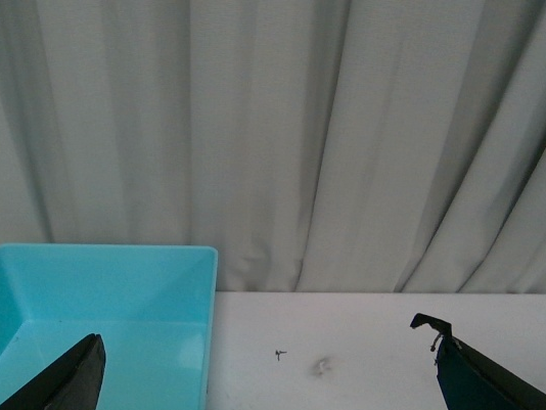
How far do the fingertips need to slide left or right to match up with the turquoise bin seen at 29,301, in inches?

left 9.3 inches

Going 5.9 inches along the direction the fingers point: short of the turquoise bin seen at 29,301 still?

yes

